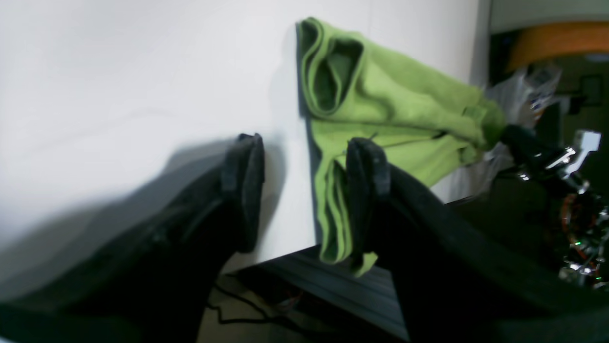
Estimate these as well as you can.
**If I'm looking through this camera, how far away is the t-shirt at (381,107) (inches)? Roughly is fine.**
7 inches

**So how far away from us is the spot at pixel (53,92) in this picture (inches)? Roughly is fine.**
3 inches

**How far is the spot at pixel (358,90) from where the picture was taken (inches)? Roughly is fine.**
7 inches

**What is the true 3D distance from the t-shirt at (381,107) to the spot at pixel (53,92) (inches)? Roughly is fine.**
7 inches

